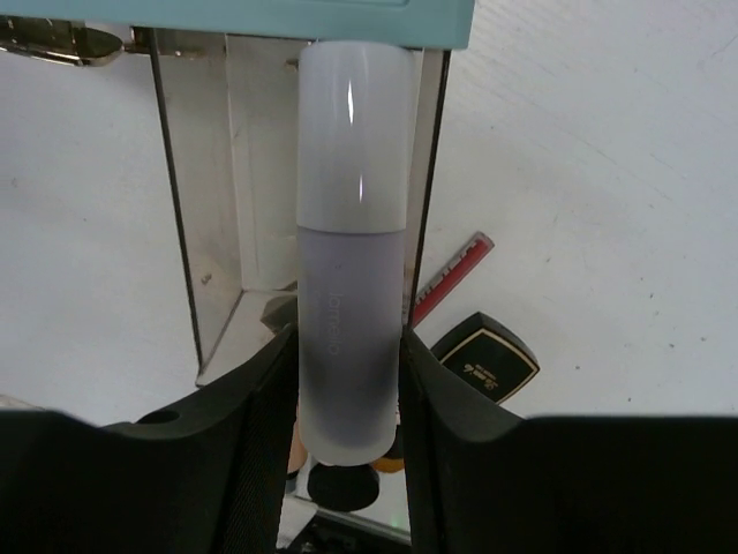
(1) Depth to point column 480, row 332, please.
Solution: 30.9 centimeters
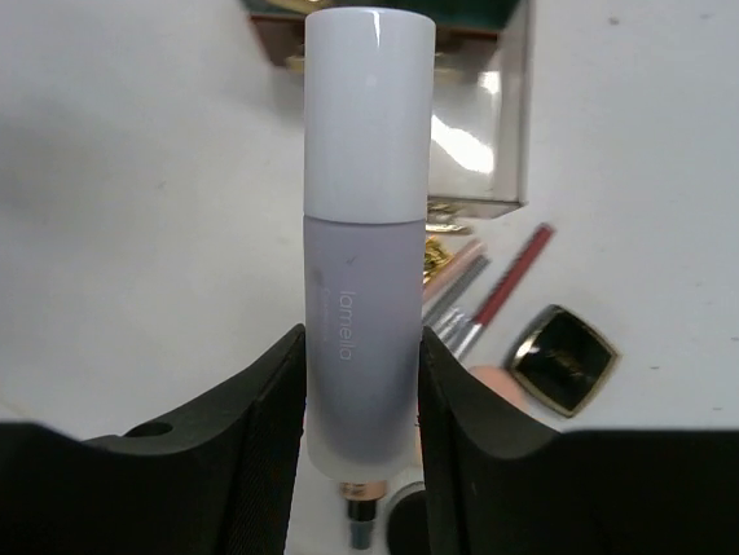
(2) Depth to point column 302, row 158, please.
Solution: 38.9 centimeters
